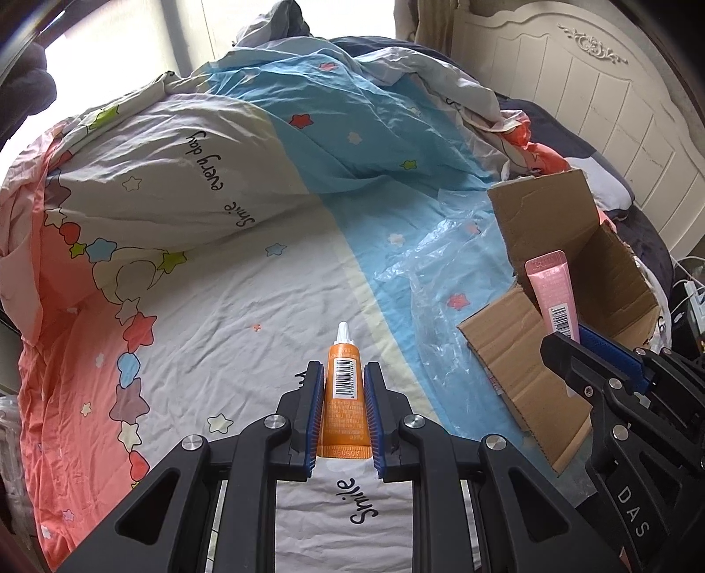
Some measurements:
| depth order the box at (x=550, y=220) vs the bunched duvet at (x=220, y=167) - farther | the bunched duvet |
| the orange tube at (x=345, y=401) camera range | 104 millimeters |
| the surface at (x=341, y=163) camera distance | 429 millimeters |
| estimated depth of the surface at (x=216, y=489) | 62 millimeters |
| spatial distance the box at (x=550, y=220) to the orange tube at (x=345, y=401) | 278 millimeters |
| estimated depth of the surface at (x=110, y=340) | 363 millimeters |
| lens-to-surface at (x=428, y=171) distance | 488 millimeters |
